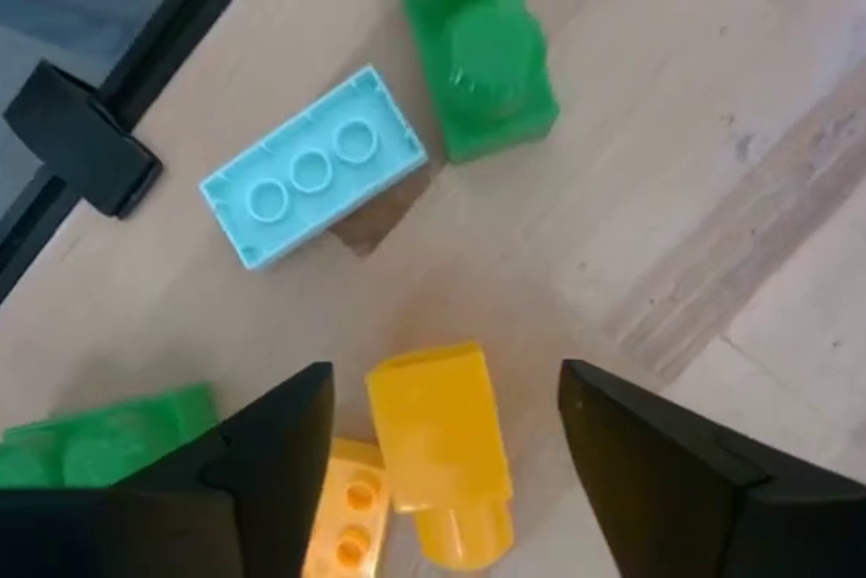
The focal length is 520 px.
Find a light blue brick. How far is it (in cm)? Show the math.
Location: (345, 150)
Edge pixels: (224, 228), (400, 111)
Apparent size = sqrt((400 - 224)**2 + (228 - 111)**2) = 211 px
Actual size ~ 6.3 cm
Distance from the camera = focal length * actual size / apparent size = 520 * 6.3 / 211 = 15.5 cm
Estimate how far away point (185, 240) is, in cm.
17.4
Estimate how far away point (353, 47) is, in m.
0.166
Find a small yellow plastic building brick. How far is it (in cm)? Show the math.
Location: (430, 387)
Edge pixels: (387, 472), (503, 449)
Apparent size = sqrt((503 - 387)**2 + (472 - 449)**2) = 118 px
Actual size ~ 2.9 cm
Distance from the camera = focal length * actual size / apparent size = 520 * 2.9 / 118 = 12.8 cm
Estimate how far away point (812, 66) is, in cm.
14.6
